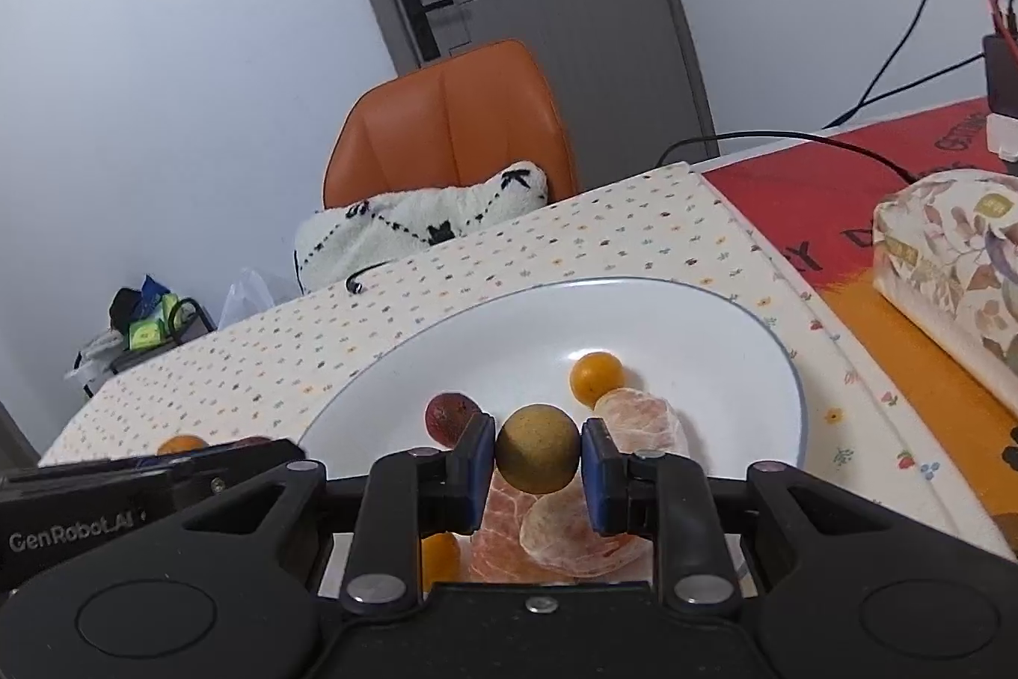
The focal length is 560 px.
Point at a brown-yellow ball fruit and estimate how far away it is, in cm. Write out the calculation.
Location: (536, 447)
Opposite edges: (537, 404), (537, 496)
Size in pixels = 496 - 404 = 92 px
Real size ≈ 2.2 cm
Depth = focal length · real size / size in pixels = 560 · 2.2 / 92 = 13.4 cm
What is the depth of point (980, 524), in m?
0.125
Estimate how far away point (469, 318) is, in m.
0.289
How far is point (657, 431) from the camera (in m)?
0.196
